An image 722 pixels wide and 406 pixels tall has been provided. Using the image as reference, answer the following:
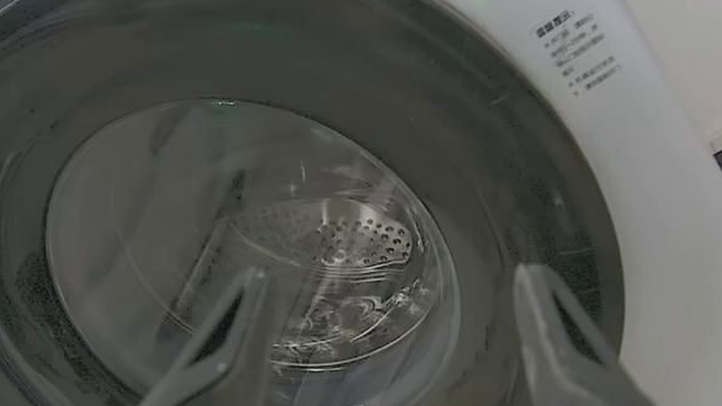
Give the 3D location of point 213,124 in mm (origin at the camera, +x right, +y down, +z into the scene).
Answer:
(-99, -53, 420)

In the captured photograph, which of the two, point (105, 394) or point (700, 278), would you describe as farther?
point (105, 394)

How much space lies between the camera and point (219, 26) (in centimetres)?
33.3

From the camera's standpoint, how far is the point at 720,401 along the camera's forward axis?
1.444ft

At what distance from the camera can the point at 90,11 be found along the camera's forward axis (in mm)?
337

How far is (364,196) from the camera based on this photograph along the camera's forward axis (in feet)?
1.468

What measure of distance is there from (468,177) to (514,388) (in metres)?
0.160

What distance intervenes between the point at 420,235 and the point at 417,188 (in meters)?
0.064

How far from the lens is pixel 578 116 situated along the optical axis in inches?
14.06

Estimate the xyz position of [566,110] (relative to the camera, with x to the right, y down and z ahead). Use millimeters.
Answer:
(120, -55, 356)

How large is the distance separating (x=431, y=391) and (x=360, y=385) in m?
0.075

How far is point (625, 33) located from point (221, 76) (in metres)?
0.226

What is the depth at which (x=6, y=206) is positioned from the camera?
426mm

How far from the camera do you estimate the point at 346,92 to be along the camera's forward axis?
0.344 meters

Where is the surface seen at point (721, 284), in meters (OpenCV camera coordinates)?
(0.243, 0.055, 0.396)

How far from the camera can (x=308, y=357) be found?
0.523 m

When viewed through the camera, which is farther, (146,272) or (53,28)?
(146,272)

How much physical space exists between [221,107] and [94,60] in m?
0.081

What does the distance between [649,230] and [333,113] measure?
21.5 centimetres

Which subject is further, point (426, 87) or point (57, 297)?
point (57, 297)

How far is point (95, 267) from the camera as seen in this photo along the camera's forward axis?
1.573ft
